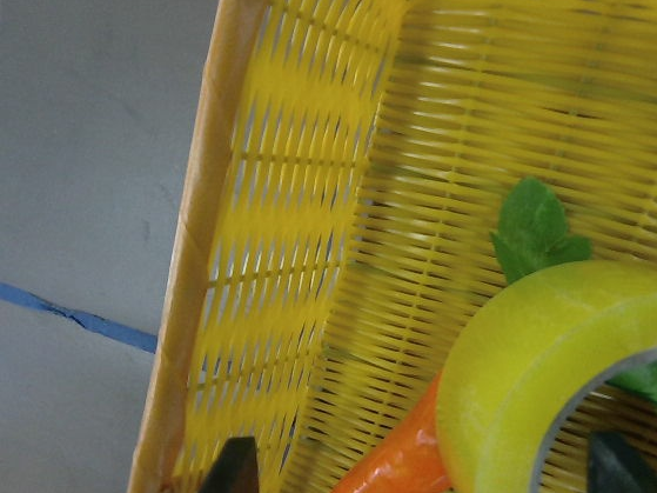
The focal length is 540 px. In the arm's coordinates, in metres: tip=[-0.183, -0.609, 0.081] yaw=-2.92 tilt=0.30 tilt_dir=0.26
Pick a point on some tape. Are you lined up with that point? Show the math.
Tape: at (576, 324)
Going straight down, the gripper lands at: (431, 427)
Error right in the image ≈ 0.042 m
Error up in the image ≈ 0.043 m
Image right, in the arm's axes = (cos(yaw), sin(yaw)) = (cos(-2.92), sin(-2.92)) = (-0.976, -0.220)
Image up, in the arm's axes = (-sin(yaw), cos(yaw)) = (0.220, -0.976)
Move = error right · image right + error up · image up = 0.042 · (-0.976, -0.220) + 0.043 · (0.220, -0.976) = (-0.032, -0.051) m
Goal = tip + move = (-0.183, -0.609) + (-0.032, -0.051) = (-0.215, -0.660) m
Length of the move = √((-0.032)² + (-0.051)²) = 0.060 m
Lined up (within 0.02 m)? 0.060 ≥ 0.02, so no
